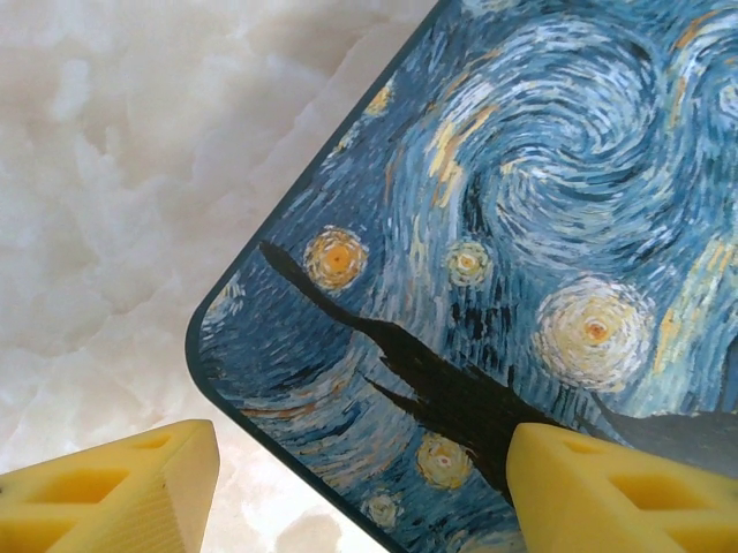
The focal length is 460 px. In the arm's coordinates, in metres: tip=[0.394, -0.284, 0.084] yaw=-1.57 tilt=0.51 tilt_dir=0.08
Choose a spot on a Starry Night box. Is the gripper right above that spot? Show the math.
Starry Night box: pixel (503, 250)
Spot straight below the gripper: (365, 445)
Gap right in the picture ≈ 0.028 m
Gap up in the picture ≈ 0.040 m
Picture right, in the arm's axes = (cos(yaw), sin(yaw)) = (cos(-1.57), sin(-1.57)) = (0.001, -1.000)
Picture up, in the arm's axes = (-sin(yaw), cos(yaw)) = (1.000, 0.001)
Move = gap right × picture right + gap up × picture up = 0.028 × (0.001, -1.000) + 0.040 × (1.000, 0.001) = (0.040, -0.028) m
New position = tip + move = (0.394, -0.284) + (0.040, -0.028) = (0.434, -0.312) m
Distance to move = √(0.040² + (-0.028)²) = 0.049 m
Lined up (within 0.02 m)? 0.049 ≥ 0.02, so no
